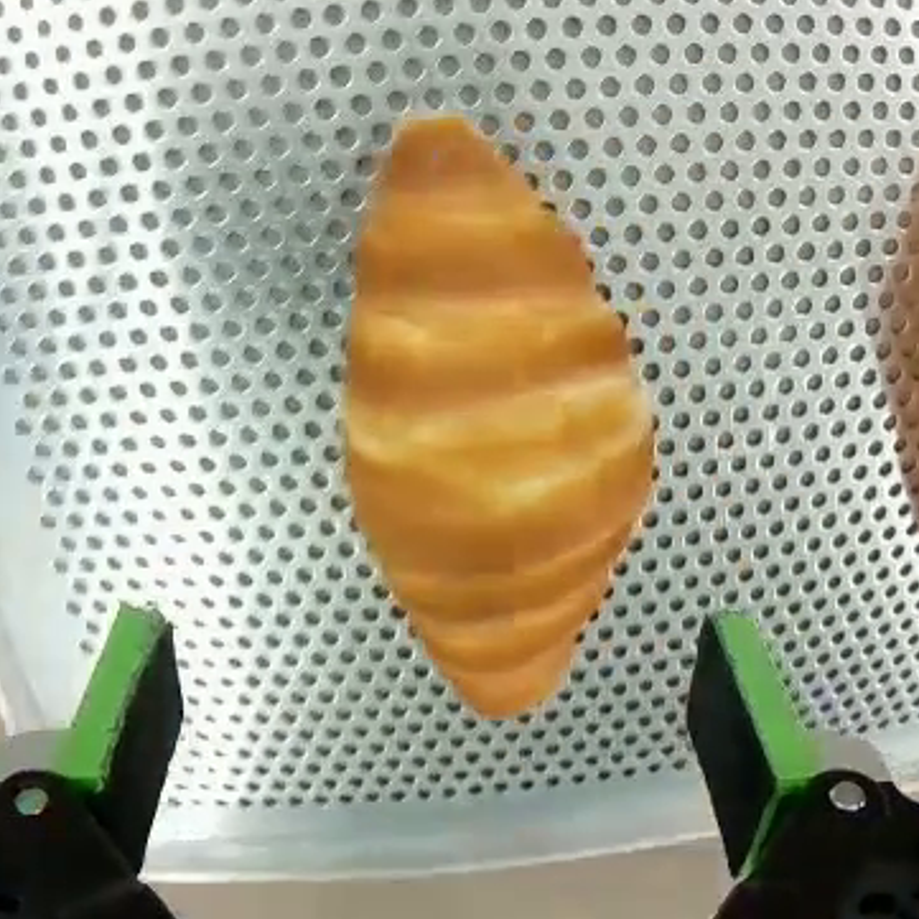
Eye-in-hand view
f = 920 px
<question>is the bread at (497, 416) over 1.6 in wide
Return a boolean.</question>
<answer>true</answer>
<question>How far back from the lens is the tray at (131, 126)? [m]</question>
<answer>0.200 m</answer>
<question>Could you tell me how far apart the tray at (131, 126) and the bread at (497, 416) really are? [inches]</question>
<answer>4.2 in</answer>
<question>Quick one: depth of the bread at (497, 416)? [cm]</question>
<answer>18.0 cm</answer>
